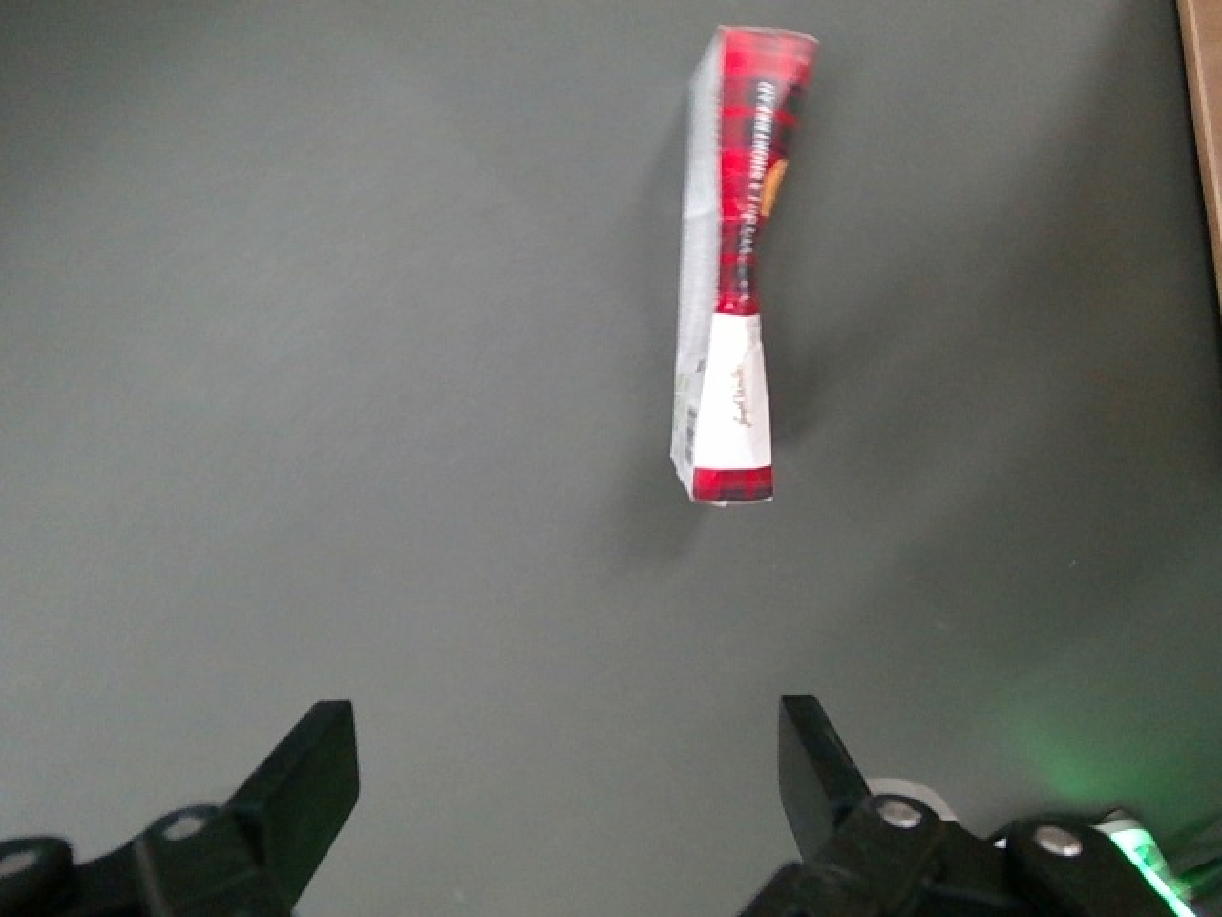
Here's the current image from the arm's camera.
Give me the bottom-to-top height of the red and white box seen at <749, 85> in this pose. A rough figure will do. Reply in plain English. The red and white box seen at <749, 85> rises 112 mm from the table.
